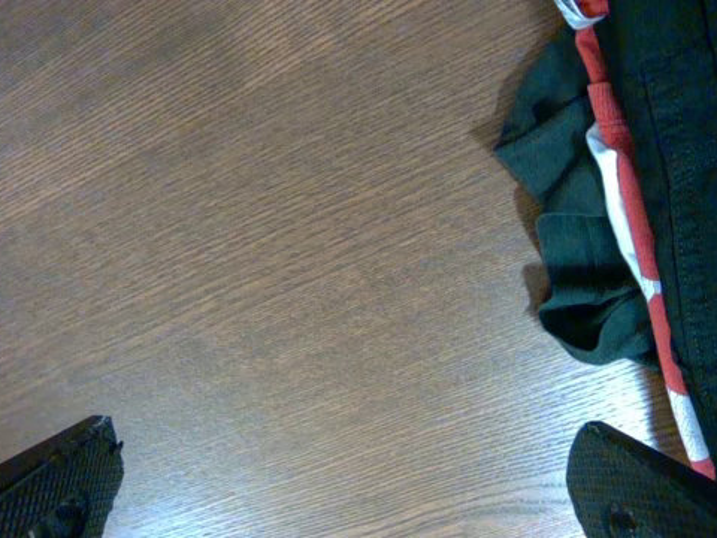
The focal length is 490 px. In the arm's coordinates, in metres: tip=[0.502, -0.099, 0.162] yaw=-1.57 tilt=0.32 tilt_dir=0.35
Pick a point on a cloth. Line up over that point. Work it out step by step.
Cloth: at (622, 186)
Spot straight below the gripper: (381, 293)
Error right in the picture ≈ 0.109 m
Error up in the picture ≈ 0.057 m
Picture right, in the arm's axes = (cos(yaw), sin(yaw)) = (cos(-1.57), sin(-1.57)) = (0.001, -1.000)
Picture up, in the arm's axes = (-sin(yaw), cos(yaw)) = (1.000, 0.001)
Move = error right * picture right + error up * picture up = 0.109 * (0.001, -1.000) + 0.057 * (1.000, 0.001) = (0.057, -0.109) m
Goal = tip + move = (0.502, -0.099) + (0.057, -0.109) = (0.559, -0.208) m
Distance to move = sqrt(0.057^2 + (-0.109)^2) = 0.123 m
Lined up already (within 0.02 m)? 0.123 >= 0.02, so no
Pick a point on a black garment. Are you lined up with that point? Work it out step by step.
Black garment: at (595, 316)
Spot straight below the gripper: (381, 293)
Error right in the picture ≈ 0.106 m
Error up in the picture ≈ -0.006 m
Picture right, in the arm's axes = (cos(yaw), sin(yaw)) = (cos(-1.57), sin(-1.57)) = (0.001, -1.000)
Picture up, in the arm's axes = (-sin(yaw), cos(yaw)) = (1.000, 0.001)
Move = error right * picture right + error up * picture up = 0.106 * (0.001, -1.000) + (-0.006) * (1.000, 0.001) = (-0.006, -0.106) m
Goal = tip + move = (0.502, -0.099) + (-0.006, -0.106) = (0.496, -0.205) m
Distance to move = sqrt((-0.006)^2 + (-0.106)^2) = 0.106 m
Lined up (within 0.02 m)? 0.106 >= 0.02, so no
